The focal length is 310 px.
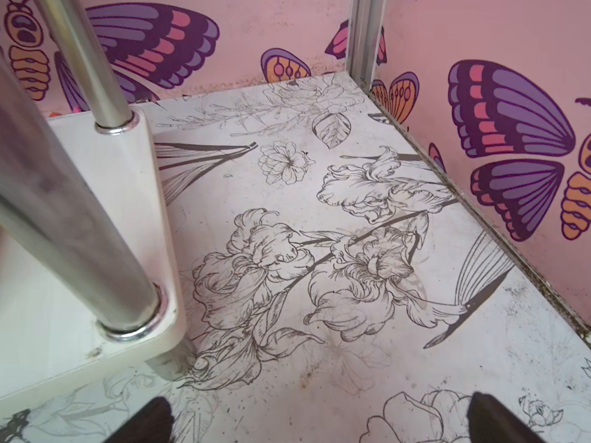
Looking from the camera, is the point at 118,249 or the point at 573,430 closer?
the point at 118,249

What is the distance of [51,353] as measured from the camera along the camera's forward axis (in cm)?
14.3

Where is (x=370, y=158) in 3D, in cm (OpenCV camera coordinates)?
(8.0, -6.1, 32.4)

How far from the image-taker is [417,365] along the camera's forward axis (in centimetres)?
19.1

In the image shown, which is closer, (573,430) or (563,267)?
(573,430)

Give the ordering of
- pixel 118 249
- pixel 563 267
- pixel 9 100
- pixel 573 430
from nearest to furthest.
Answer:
pixel 9 100 → pixel 118 249 → pixel 573 430 → pixel 563 267

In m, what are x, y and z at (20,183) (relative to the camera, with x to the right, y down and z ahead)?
(-0.073, -0.009, 0.091)

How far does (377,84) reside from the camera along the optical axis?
461mm

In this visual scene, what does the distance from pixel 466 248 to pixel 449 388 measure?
0.111 metres

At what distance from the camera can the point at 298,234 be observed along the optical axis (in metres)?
0.262

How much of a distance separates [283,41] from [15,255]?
0.377 m

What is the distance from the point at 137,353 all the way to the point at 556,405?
238 mm

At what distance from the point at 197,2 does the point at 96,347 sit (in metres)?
0.376

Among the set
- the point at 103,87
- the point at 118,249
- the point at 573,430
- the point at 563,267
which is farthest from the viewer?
the point at 563,267

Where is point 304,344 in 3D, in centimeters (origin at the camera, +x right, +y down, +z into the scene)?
(0.7, 7.7, 20.4)

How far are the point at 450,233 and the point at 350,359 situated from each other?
0.455ft

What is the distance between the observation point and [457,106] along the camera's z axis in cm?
32.6

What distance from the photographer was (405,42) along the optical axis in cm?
38.9

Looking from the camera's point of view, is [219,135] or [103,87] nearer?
[103,87]

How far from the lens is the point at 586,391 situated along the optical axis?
0.577 feet

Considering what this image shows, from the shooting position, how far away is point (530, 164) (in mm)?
259

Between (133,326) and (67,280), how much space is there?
0.128ft

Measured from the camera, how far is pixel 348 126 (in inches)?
14.20
